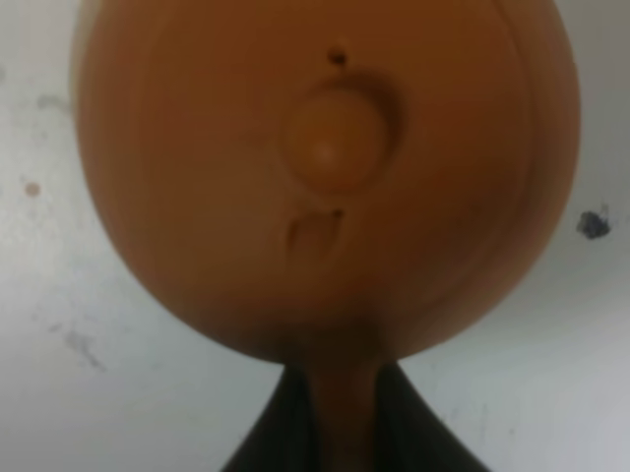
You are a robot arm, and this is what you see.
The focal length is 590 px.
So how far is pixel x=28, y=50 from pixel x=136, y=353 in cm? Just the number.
8.2
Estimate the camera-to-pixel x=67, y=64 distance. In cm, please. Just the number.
14.3
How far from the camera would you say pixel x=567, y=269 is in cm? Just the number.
16.2
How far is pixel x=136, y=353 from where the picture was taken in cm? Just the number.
16.4
